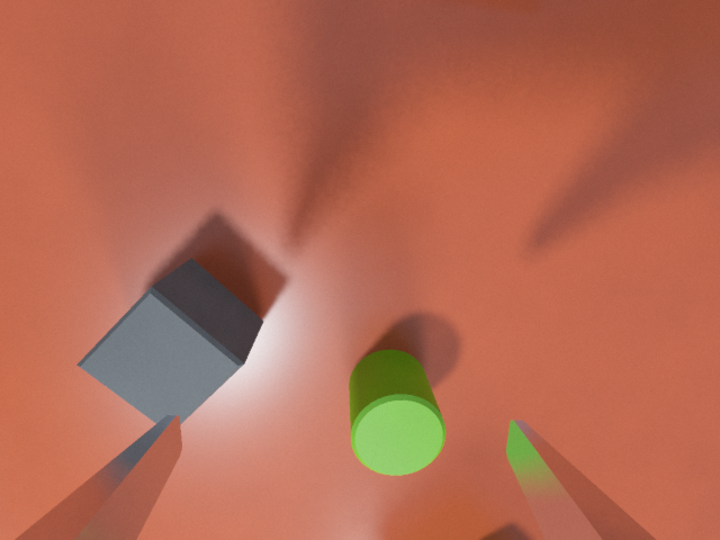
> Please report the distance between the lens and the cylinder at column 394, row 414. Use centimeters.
13 centimeters.
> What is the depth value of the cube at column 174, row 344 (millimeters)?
Somewhere near 116 millimeters.
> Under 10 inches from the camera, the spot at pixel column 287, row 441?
yes
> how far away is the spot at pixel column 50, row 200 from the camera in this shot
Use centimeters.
14 centimeters.
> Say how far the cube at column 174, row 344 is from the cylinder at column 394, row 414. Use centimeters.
It comes to 7 centimeters.
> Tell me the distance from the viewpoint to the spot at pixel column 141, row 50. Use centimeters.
Its depth is about 13 centimeters.
